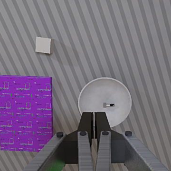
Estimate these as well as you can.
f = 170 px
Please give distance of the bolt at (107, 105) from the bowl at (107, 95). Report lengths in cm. Roughly 2.5 centimetres
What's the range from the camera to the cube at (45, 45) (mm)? Roughly 391 millimetres
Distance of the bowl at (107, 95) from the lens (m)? Roughly 0.441 metres
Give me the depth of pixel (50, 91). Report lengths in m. Roughly 0.437 metres
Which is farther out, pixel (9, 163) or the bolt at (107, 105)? Pixel (9, 163)
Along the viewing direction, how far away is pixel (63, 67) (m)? Roughly 0.434 metres
